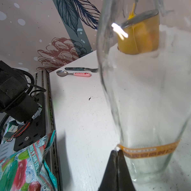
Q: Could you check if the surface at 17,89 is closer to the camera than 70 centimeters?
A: yep
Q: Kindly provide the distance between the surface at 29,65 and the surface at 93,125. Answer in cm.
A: Estimated: 50.1 centimeters.
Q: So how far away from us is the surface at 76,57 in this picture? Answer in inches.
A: I'd say 25.5 inches.
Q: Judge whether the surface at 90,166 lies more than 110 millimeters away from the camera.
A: yep
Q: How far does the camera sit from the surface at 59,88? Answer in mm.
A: Roughly 446 millimeters.
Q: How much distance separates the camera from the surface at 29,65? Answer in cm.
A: Approximately 60.3 centimeters.
